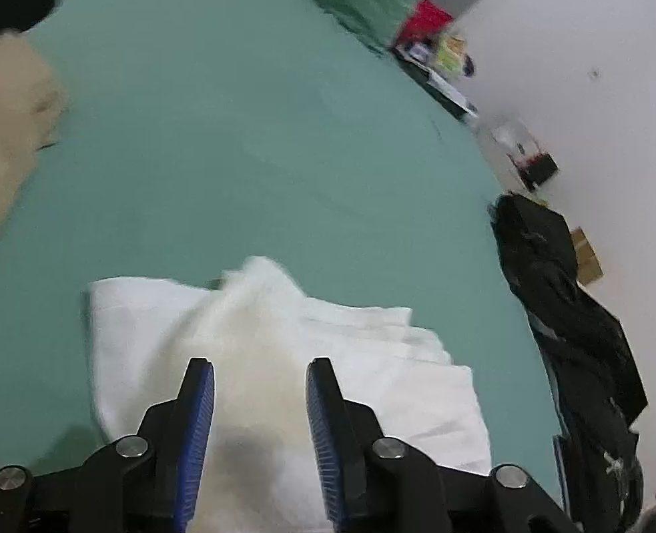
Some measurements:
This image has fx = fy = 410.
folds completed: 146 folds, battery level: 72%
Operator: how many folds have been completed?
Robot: 146 folds have been completed.
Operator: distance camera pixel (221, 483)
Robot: 6.6 inches.
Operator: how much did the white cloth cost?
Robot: i can't tell the price of the white cloth from a photo.
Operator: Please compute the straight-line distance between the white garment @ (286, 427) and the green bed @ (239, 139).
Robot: 10.2 inches.
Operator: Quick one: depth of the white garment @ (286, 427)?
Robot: 7.6 inches.
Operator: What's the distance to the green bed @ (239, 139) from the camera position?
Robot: 13.9 inches.
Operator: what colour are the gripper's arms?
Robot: the gripper's arms are black.
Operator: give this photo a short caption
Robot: robot gripper over folded white cloth
